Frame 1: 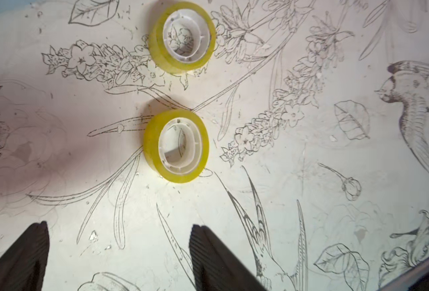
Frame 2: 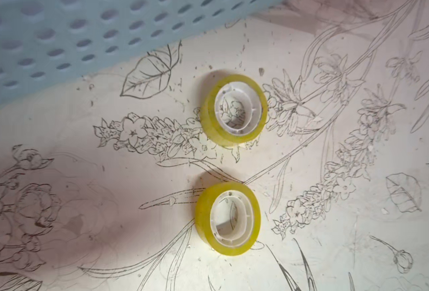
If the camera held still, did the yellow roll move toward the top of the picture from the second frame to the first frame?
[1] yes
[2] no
1

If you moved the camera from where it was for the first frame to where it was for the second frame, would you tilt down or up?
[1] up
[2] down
1

